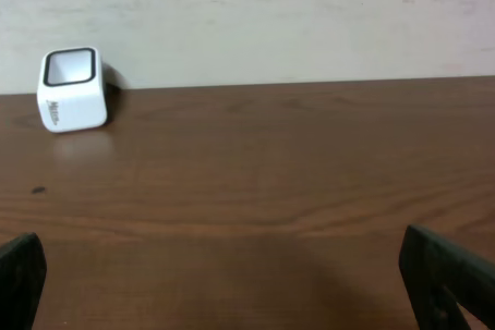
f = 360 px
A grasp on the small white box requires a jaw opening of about 86 mm.
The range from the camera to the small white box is 474 mm.
